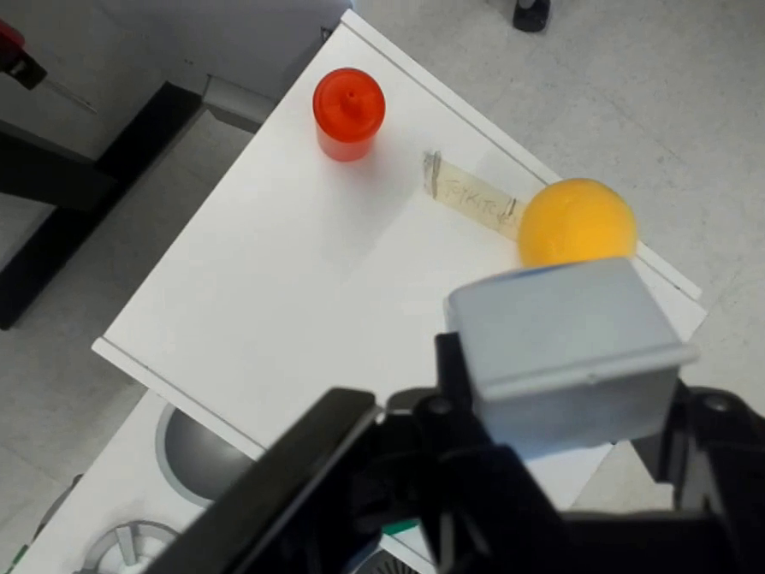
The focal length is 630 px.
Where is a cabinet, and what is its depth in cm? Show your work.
Pixel: (255, 298)
Edge pixels: (211, 430), (462, 101)
Apparent size = √((462 − 211)² + (430 − 101)²) = 414 px
Actual size ≈ 25.3 cm
Depth = focal length × actual size / apparent size = 630 × 25.3 / 414 = 38.5 cm
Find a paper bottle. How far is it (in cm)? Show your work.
Pixel: (563, 341)
Edge pixels: (469, 378), (677, 331)
Apparent size = √((677 − 469)² + (378 − 331)²) = 213 px
Actual size ≈ 4.7 cm
Depth = focal length × actual size / apparent size = 630 × 4.7 / 213 = 13.9 cm
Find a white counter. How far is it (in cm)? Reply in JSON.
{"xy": [120, 487], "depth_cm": 74.6}
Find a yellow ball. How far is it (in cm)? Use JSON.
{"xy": [577, 217], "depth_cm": 34.3}
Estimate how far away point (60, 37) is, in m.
1.122
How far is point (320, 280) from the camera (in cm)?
38.7
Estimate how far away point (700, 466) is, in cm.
10.9
